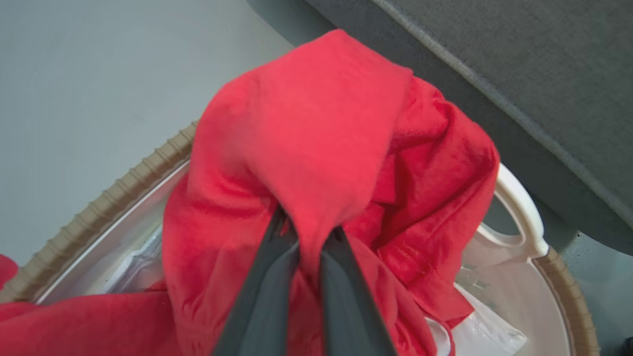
How far is the point at (420,128) from where the picture was taken? [mm] A rough figure will do. Answer: ~136 millimetres
How far is the basket near (90,215) from where the picture was taken? [mm] A rough figure will do. Answer: ~109 millimetres
How far is the point at (63,167) from where the picture was taken? [mm] A rough figure will do. Answer: ~244 millimetres
How far is the point at (129,66) from where the picture was taken? [mm] A rough figure will do. Answer: ~287 millimetres
How far is the point at (445,32) from where the picture was taken? [mm] A rough figure will do. Answer: ~220 millimetres
